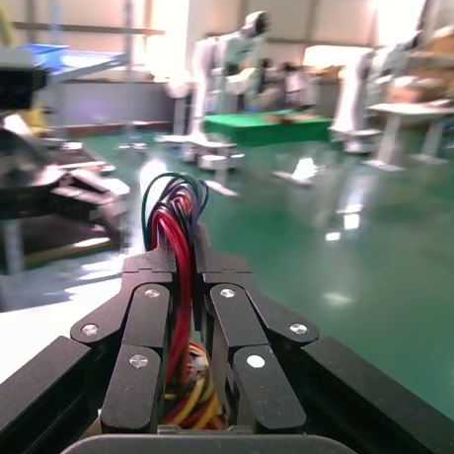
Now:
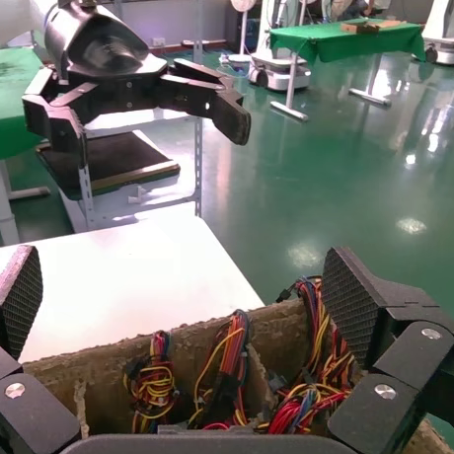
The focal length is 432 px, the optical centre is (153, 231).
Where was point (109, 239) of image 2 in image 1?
[31, 318]
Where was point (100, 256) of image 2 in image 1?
[20, 336]
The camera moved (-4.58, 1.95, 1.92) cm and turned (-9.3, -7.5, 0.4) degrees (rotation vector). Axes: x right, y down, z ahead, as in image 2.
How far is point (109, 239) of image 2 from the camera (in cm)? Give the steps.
In image 1: (31, 318)
Lens distortion: small
Without the rotation = (31, 318) rotated by (9.3, 7.5, -0.4) degrees = (92, 246)
Parallax in x = 92 − 109 = -17 px
Pixels from centre = 92 − 153 = -61 px
Depth = (focal length × move right − pixels from centre × move ahead) / parallax = (432 × (-4.58) − (-61) × 1.92) / (-17) = (-1978.56 − (-117.12)) / (-17) = -1861.44 / (-17) = 109.5 cm
